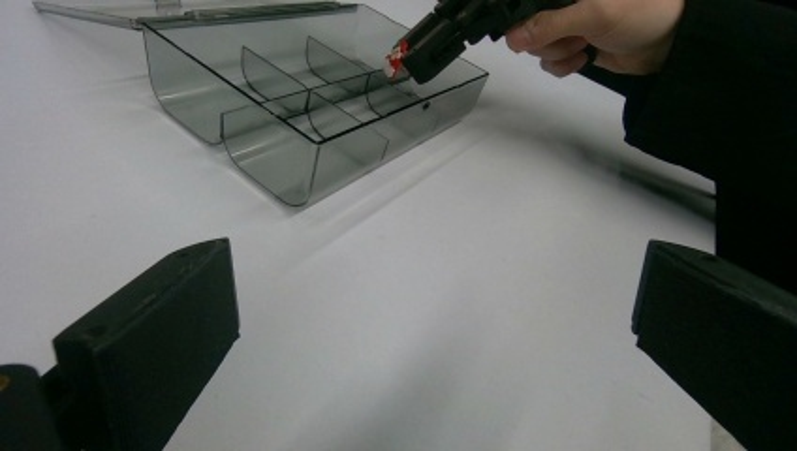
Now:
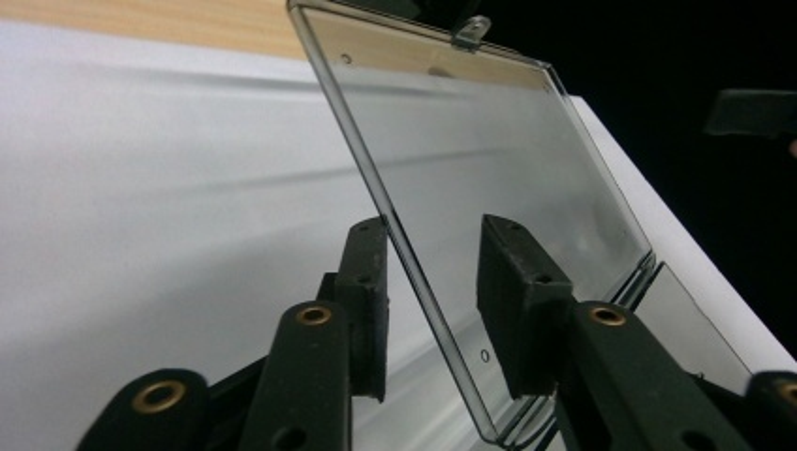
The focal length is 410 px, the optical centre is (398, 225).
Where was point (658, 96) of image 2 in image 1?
out of view
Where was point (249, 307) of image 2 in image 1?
[56, 52]
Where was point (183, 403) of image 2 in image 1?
on the gripper
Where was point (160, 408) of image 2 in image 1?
on the gripper
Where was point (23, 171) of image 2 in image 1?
out of view
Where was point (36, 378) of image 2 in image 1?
out of view
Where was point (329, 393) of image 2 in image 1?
on the gripper
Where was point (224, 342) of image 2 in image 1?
[42, 60]
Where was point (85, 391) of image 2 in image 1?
out of view
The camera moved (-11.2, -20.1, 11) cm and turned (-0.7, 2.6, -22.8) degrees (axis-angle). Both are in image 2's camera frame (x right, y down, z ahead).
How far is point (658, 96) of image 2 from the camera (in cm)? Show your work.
Match in image 1: out of view, so can't triangulate
Depth ≈ 99.2 cm
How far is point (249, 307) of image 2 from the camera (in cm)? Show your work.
Match in image 1: (56, 52)
Lens distortion: small
Corrected for the turn = (56, 52) rotated by (0.7, -2.6, 22.8) degrees = (122, -88)
Disparity in y = -88 − 307 = -395 px
Pixels from centre = -88 − 225 = -313 px
Depth = (focal length × move down − pixels from centre × move ahead) / disparity = (410 × (-20.1) − (-313) × 11) / (-395) = (-8241 − (-3443)) / (-395) = -4798 / (-395) = 12.1 cm
